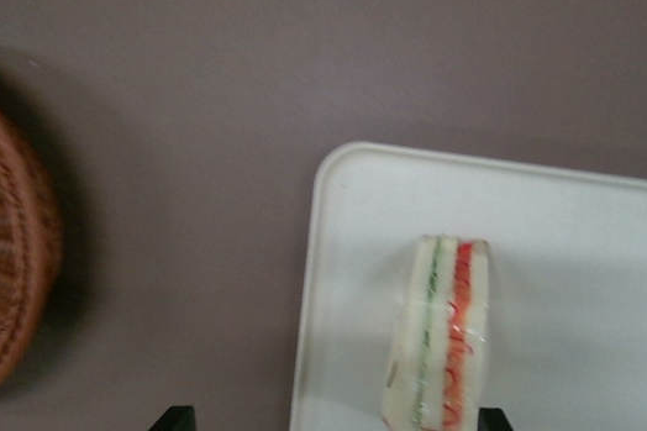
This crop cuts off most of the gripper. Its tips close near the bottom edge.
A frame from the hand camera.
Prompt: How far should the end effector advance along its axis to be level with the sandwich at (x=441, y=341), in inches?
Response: 5.2 in ahead.

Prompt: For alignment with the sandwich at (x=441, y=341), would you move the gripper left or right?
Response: It's right for the sandwich at (x=441, y=341).

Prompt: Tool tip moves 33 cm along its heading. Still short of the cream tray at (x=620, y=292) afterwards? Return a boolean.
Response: False

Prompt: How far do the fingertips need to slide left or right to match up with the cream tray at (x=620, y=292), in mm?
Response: 188 mm to the right, more or less.

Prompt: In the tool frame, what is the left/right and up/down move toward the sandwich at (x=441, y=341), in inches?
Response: The gripper should go 2.1 in to the right and 0.8 in down.

